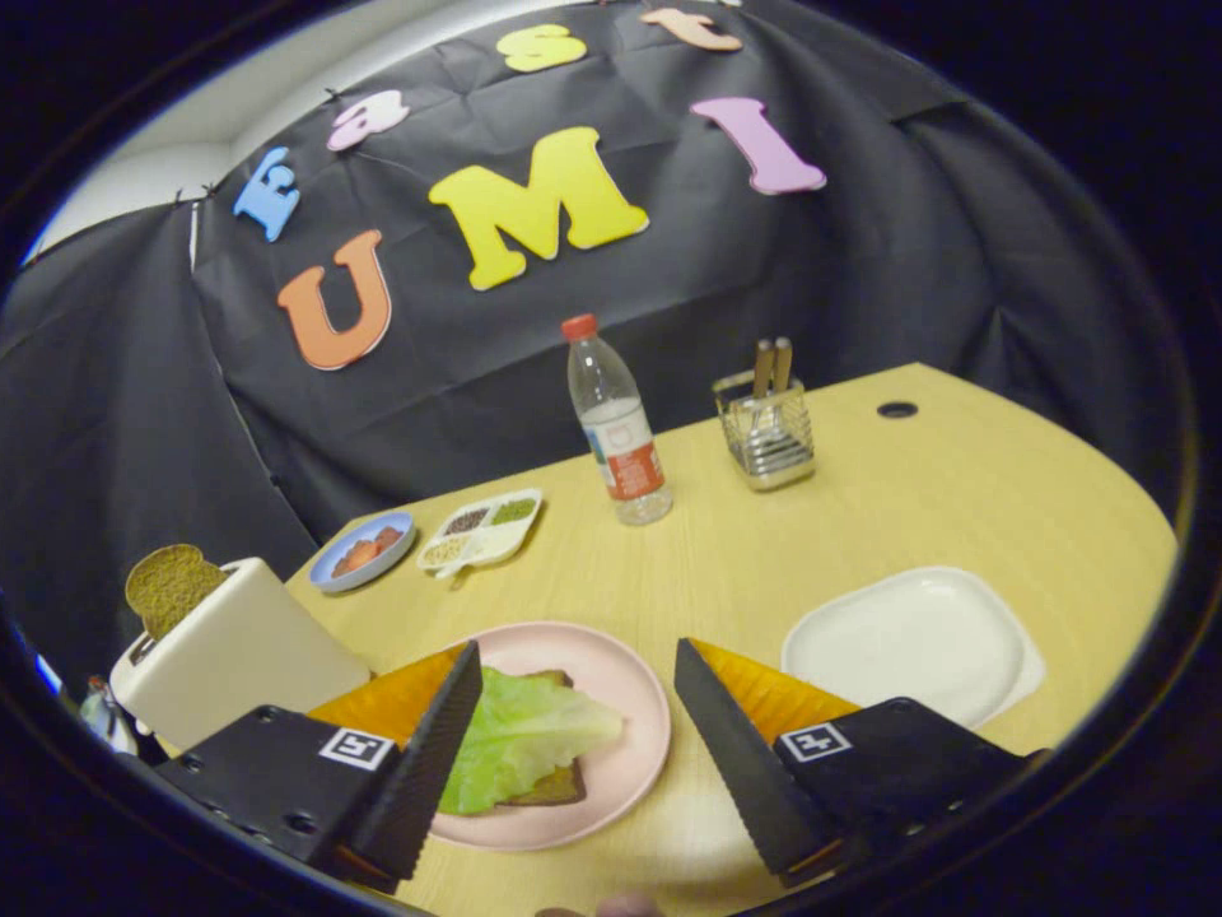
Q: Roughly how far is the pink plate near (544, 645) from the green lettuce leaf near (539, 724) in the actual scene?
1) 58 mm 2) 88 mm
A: 2
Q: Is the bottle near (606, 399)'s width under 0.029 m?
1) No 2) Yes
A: 1
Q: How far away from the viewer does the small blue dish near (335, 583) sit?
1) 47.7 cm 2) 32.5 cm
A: 1
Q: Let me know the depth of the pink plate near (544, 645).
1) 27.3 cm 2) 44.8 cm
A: 1
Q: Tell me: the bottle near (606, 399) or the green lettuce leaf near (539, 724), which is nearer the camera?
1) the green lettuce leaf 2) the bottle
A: 1
